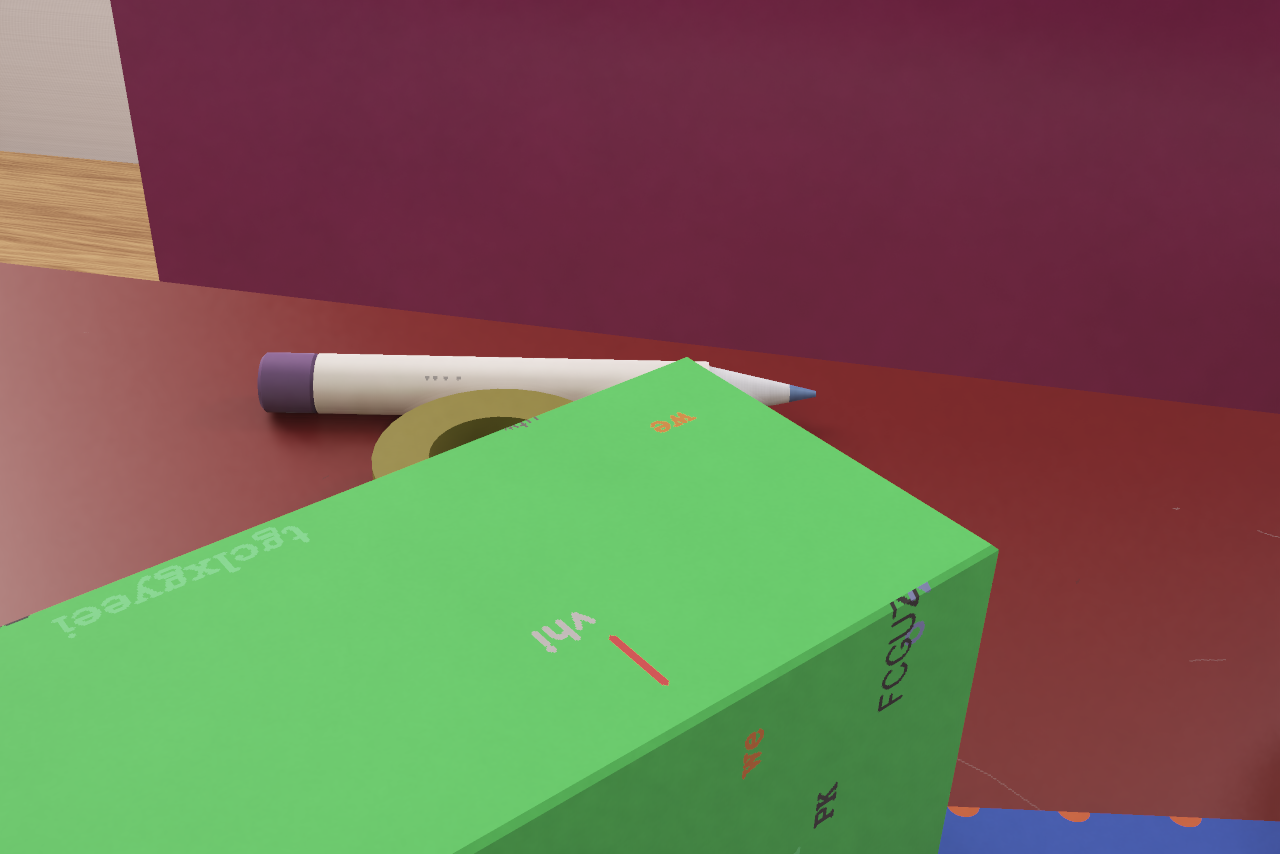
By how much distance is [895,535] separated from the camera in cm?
20.1

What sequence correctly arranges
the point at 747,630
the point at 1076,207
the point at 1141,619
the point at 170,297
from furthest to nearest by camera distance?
the point at 1076,207 → the point at 170,297 → the point at 1141,619 → the point at 747,630

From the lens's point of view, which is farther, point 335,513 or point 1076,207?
point 1076,207

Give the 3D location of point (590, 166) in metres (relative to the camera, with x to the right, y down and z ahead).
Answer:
(-0.022, -0.118, 0.646)

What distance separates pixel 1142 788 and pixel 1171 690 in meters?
0.031

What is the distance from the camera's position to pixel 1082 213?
61.3cm

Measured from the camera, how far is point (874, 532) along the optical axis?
0.201 metres

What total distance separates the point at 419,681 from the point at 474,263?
525 millimetres

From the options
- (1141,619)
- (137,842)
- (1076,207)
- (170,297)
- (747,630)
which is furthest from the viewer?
(1076,207)

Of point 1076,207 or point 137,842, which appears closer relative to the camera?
point 137,842

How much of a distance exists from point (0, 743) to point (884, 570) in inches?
4.40

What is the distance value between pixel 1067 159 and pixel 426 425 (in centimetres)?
36.4

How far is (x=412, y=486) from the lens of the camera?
208 millimetres

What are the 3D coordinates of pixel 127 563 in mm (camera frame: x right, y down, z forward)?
(-117, 31, 326)

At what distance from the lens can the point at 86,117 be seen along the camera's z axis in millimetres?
2825

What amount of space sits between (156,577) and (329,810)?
0.163 ft

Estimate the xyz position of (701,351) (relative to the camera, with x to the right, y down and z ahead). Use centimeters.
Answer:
(1.8, -2.2, 41.5)

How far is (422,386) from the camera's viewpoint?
1.220ft

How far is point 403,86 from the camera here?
0.643 meters

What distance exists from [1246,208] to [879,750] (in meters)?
0.472

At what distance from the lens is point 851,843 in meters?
0.211

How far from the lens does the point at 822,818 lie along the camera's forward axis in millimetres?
201
